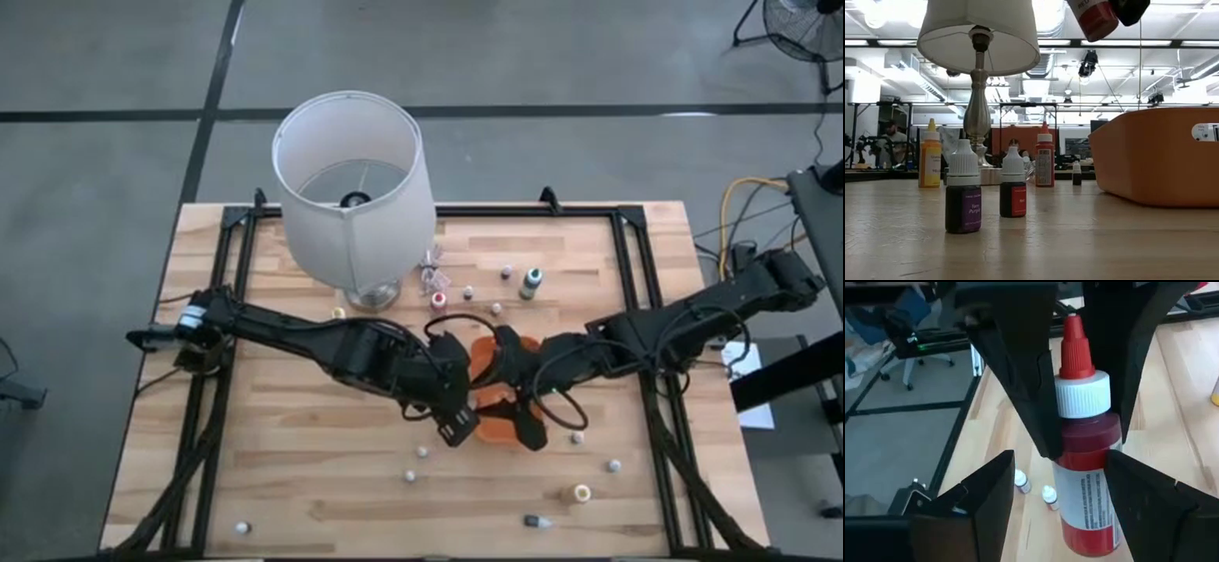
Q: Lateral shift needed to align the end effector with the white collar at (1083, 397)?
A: 0.7 centimetres right.
